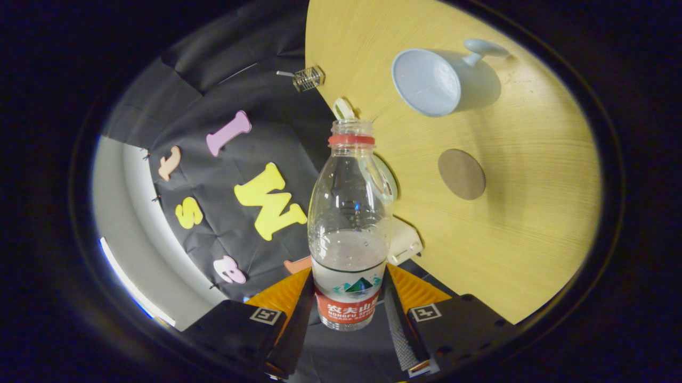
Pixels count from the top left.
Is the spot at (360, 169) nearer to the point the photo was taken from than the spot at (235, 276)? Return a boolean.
true
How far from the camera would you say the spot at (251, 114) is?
0.659 meters
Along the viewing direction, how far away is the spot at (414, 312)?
0.064 meters
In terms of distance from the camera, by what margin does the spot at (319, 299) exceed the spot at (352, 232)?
0.020 meters
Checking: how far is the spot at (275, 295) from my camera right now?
0.089 meters
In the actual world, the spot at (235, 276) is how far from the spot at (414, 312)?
1.101 meters
